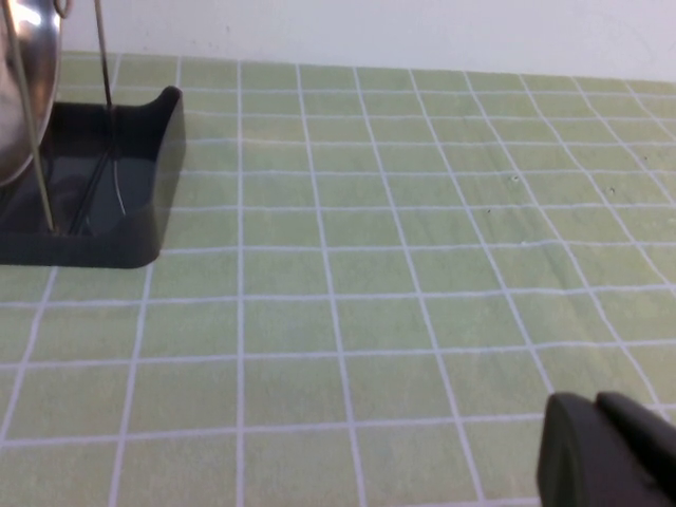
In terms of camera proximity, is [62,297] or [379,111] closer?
[62,297]

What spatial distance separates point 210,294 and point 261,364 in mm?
53

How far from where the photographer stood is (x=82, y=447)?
0.260 meters

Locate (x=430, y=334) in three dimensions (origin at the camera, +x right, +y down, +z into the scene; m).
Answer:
(0.048, 0.034, 0.325)

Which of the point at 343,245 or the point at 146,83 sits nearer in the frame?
the point at 343,245

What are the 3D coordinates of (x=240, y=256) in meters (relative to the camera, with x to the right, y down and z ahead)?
(-0.053, -0.006, 0.354)

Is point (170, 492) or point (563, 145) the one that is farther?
point (563, 145)

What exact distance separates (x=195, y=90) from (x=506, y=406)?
0.332 metres

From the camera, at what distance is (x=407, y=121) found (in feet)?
1.595

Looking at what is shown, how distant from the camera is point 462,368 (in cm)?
31.1

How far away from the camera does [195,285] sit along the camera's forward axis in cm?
33.4

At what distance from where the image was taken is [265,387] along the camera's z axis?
29.0 centimetres

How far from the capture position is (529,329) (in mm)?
335

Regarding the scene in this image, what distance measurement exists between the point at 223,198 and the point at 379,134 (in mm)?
137

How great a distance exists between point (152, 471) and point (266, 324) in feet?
0.297

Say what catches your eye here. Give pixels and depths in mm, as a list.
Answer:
- tray (116, 201): 385 mm

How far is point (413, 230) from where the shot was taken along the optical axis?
0.387 meters

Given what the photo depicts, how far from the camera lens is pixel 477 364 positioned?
1.027 feet
